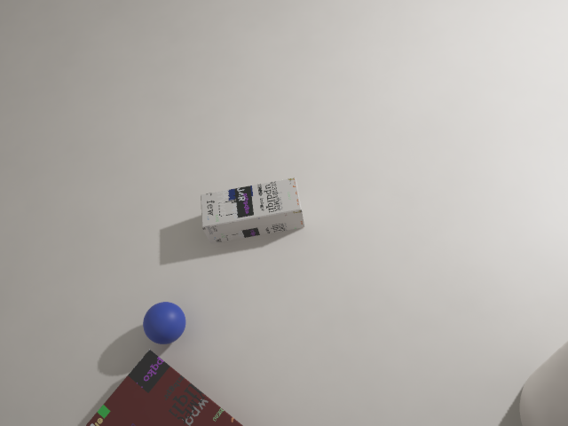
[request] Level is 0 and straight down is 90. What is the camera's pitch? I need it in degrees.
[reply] 58
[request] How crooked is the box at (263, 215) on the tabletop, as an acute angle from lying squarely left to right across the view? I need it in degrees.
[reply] 8
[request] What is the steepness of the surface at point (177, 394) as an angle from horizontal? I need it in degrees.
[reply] 0
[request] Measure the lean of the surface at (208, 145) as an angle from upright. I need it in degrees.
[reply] 90
